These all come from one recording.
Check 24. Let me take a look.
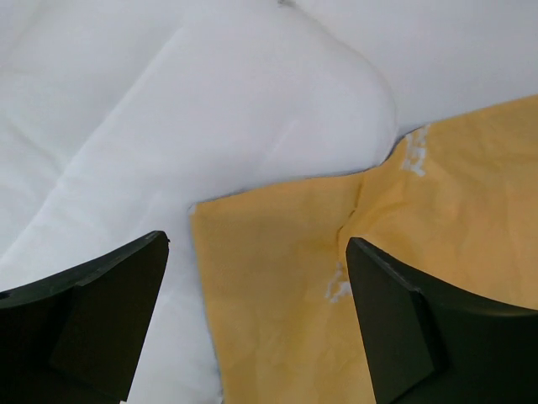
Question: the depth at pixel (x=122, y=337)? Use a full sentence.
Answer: The depth at pixel (x=122, y=337) is 4.2 inches.

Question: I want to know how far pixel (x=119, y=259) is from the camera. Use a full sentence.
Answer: From where the picture was taken, pixel (x=119, y=259) is about 4.2 inches away.

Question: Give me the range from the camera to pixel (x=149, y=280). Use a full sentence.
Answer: The range from the camera to pixel (x=149, y=280) is 5.2 inches.

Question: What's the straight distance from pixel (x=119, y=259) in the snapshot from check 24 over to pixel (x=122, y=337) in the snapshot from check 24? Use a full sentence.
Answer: The real-world distance between pixel (x=119, y=259) in the snapshot from check 24 and pixel (x=122, y=337) in the snapshot from check 24 is approximately 1.0 inches.

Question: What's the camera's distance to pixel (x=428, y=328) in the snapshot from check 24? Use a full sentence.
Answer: Relative to the camera, pixel (x=428, y=328) in the snapshot from check 24 sits at a depth of 2.9 inches.

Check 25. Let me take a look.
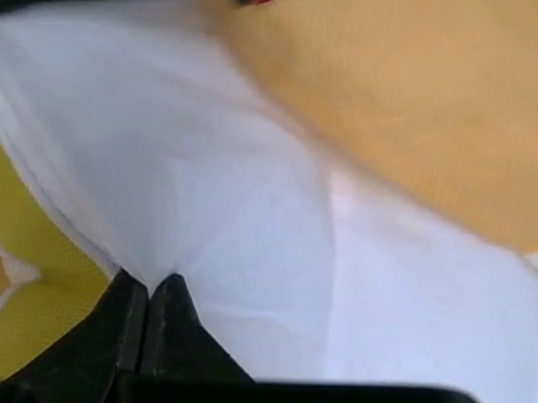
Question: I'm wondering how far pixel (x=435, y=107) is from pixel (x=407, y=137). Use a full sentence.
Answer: The Euclidean distance from pixel (x=407, y=137) to pixel (x=435, y=107) measures 0.6 inches.

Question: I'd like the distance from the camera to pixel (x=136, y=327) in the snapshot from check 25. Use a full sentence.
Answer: Measured from the camera, pixel (x=136, y=327) in the snapshot from check 25 is 4.0 inches away.

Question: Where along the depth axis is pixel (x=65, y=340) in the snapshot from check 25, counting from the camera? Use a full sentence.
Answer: The range from the camera to pixel (x=65, y=340) in the snapshot from check 25 is 3.7 inches.

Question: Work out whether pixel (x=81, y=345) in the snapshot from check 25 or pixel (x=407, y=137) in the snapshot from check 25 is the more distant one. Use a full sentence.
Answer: Of pixel (x=81, y=345) in the snapshot from check 25 and pixel (x=407, y=137) in the snapshot from check 25, the one with the larger depth is pixel (x=407, y=137) in the snapshot from check 25.

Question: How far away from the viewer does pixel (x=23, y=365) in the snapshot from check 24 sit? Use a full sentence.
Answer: Relative to the camera, pixel (x=23, y=365) in the snapshot from check 24 sits at a depth of 2.6 inches.

